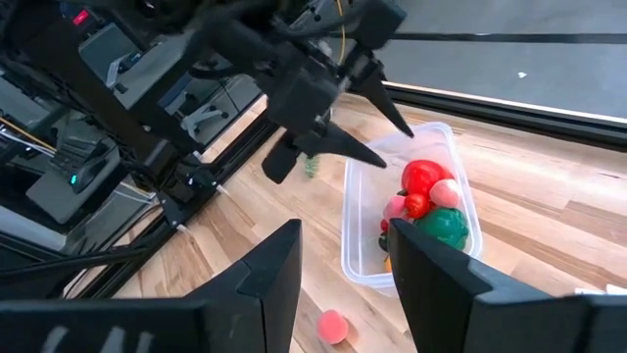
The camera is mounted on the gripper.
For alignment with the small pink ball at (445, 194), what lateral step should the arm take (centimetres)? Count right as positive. 11.3
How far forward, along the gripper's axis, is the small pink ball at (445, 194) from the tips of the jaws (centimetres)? 19.6
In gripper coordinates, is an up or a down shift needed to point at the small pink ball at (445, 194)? down
